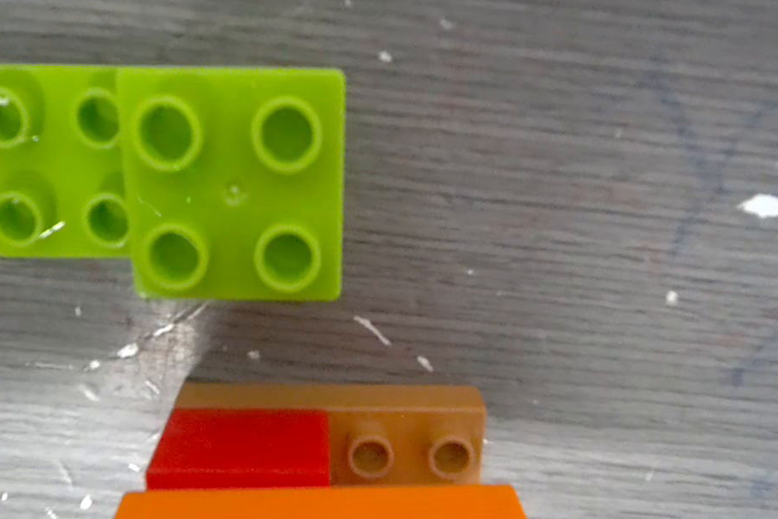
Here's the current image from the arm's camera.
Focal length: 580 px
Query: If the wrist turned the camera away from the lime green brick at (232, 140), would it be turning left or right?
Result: right
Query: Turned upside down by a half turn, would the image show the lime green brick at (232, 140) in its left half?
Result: no
